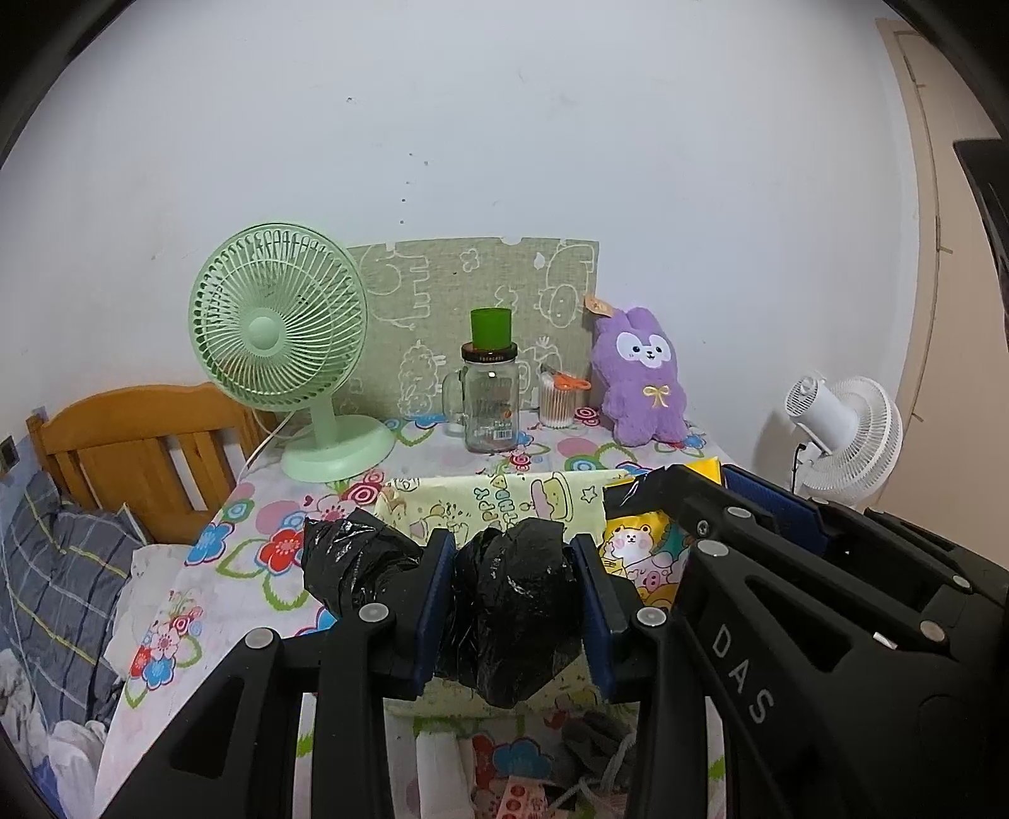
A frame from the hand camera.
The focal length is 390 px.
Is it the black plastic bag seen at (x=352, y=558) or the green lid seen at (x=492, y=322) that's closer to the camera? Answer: black plastic bag
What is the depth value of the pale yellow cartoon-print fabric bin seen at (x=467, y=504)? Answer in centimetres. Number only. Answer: 29.8
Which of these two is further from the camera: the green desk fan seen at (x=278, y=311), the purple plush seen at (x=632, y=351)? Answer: purple plush
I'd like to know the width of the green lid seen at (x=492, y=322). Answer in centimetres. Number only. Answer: 4.9
